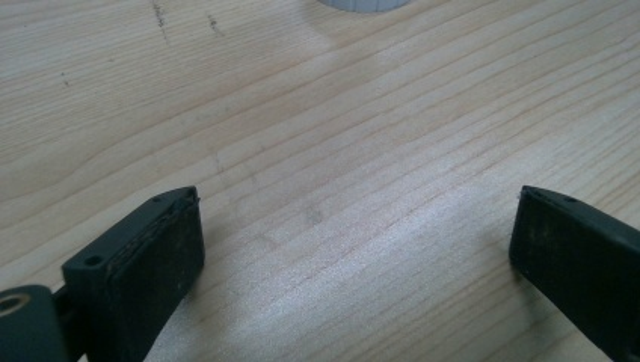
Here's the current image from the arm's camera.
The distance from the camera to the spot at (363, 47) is 13.3 cm.
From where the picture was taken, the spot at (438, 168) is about 10.7 cm away.
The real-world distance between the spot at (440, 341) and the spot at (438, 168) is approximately 5.2 cm.
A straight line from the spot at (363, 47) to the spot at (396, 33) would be 1.6 cm long.
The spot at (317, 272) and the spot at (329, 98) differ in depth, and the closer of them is the spot at (317, 272).
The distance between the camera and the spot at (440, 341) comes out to 8.3 cm.
